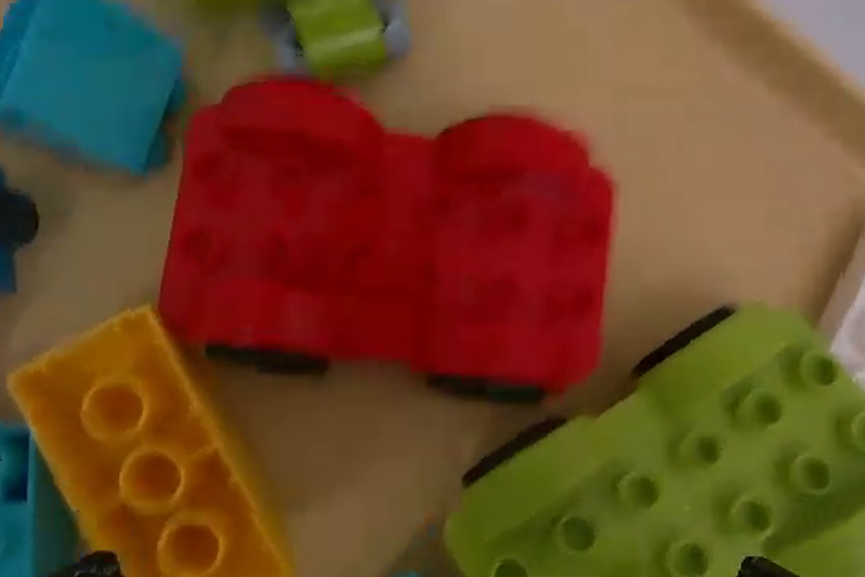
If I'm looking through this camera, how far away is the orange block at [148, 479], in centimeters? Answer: The depth is 12.7 cm.
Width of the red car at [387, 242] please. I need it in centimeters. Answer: 5.1 cm or so.
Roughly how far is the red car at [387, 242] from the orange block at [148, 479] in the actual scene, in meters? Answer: Close to 0.070 m.
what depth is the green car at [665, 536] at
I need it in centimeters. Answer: Around 12.3 cm.
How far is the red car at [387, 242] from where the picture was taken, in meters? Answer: The depth is 0.131 m.
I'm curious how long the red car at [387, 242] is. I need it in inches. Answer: Roughly 3.7 in at its longest.
